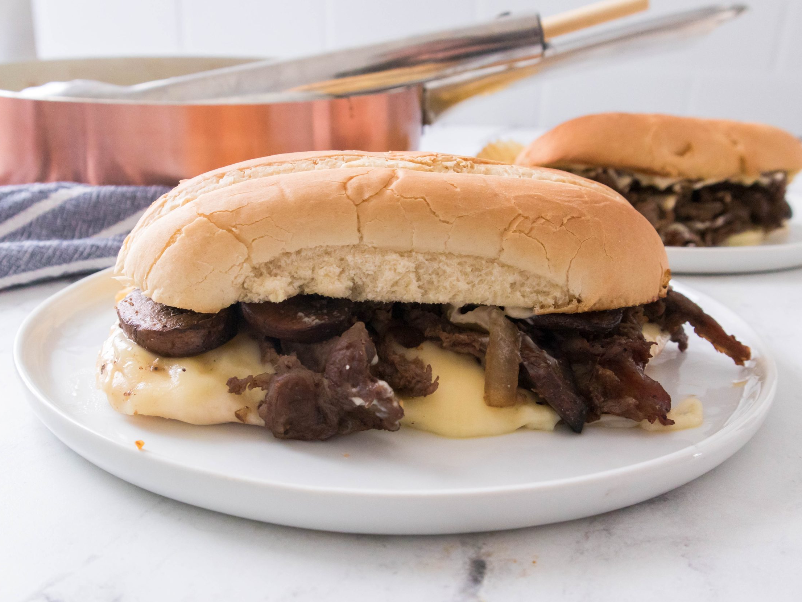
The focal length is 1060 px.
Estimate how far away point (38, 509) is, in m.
0.276
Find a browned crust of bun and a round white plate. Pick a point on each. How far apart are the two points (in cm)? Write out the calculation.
Browned crust of bun: pixel (395, 237), depth: about 31.2 cm
Round white plate: pixel (388, 461), depth: about 29.5 cm
Gap across the image: about 6.3 cm
Depth gap = 31.2 - 29.5 = 1.7 cm
Straight-line distance = sqrt(gap across the image^2 + depth gap^2) = sqrt(6.3^2 + 1.7^2) = 6.5 cm
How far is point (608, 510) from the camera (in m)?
0.280
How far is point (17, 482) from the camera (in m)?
0.287
